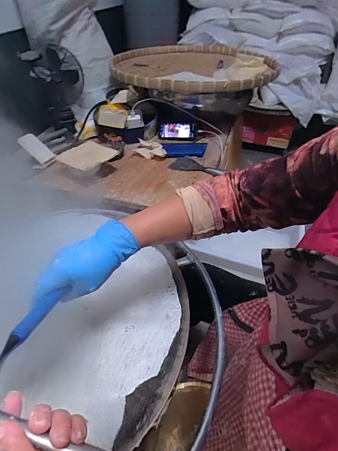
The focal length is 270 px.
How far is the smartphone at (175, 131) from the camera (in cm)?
113.5
